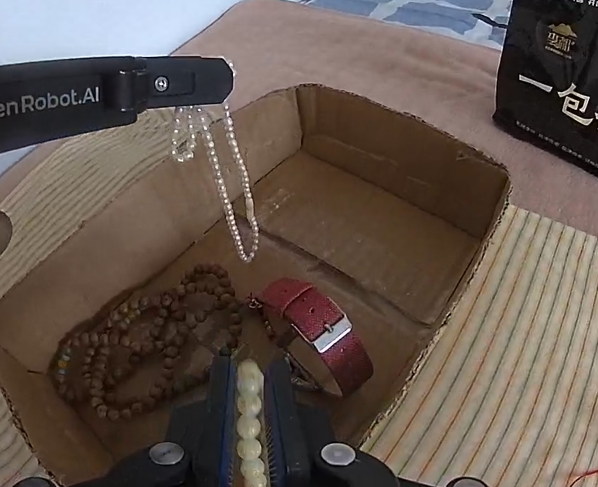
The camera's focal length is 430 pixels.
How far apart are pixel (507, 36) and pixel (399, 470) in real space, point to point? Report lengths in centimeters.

32.5 cm

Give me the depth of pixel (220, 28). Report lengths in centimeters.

51.9 cm

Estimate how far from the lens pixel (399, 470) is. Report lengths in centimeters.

18.3 cm

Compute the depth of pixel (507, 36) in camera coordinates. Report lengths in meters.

0.300 m

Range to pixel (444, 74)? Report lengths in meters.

0.420 m

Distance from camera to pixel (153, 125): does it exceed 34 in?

no

